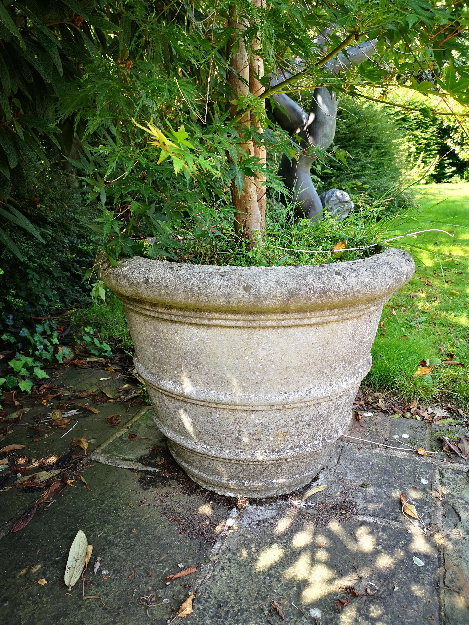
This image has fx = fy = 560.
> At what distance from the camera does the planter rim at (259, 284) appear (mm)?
1173 millimeters
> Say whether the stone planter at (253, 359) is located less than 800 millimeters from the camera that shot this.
no
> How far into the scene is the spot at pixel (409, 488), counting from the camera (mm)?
1578 millimeters
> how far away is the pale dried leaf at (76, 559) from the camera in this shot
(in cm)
133.7 centimeters
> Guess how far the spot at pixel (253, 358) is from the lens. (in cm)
126.1 centimeters
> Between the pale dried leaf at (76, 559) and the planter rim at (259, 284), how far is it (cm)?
79.4 centimeters
